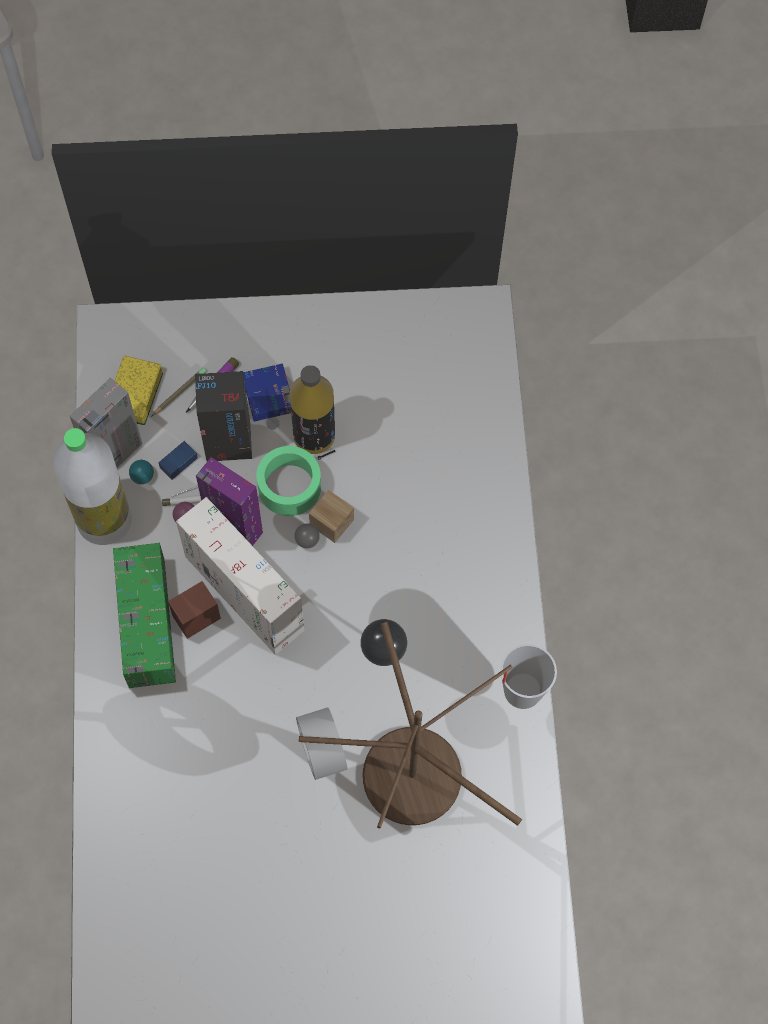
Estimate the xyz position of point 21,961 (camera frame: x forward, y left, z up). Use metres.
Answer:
(3.438, 0.707, -0.877)

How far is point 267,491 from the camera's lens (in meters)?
2.779

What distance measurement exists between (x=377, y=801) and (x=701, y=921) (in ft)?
3.707

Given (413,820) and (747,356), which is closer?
(413,820)

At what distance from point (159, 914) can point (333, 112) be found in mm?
2245

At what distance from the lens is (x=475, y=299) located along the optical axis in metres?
2.969

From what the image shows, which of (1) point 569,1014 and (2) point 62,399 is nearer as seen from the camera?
(1) point 569,1014

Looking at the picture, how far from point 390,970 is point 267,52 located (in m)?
2.482

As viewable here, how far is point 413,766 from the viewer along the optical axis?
2.577 meters

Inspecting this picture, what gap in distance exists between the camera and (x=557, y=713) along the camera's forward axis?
3639 millimetres

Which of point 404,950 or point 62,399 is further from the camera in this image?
point 62,399

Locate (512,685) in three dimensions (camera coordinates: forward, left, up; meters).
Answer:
(2.606, -0.190, -0.257)

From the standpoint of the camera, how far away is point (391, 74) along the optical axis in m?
4.239

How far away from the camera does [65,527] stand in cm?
378.5

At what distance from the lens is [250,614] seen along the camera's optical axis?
2666mm

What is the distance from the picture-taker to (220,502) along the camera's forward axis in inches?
105.10

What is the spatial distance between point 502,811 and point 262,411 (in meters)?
0.794
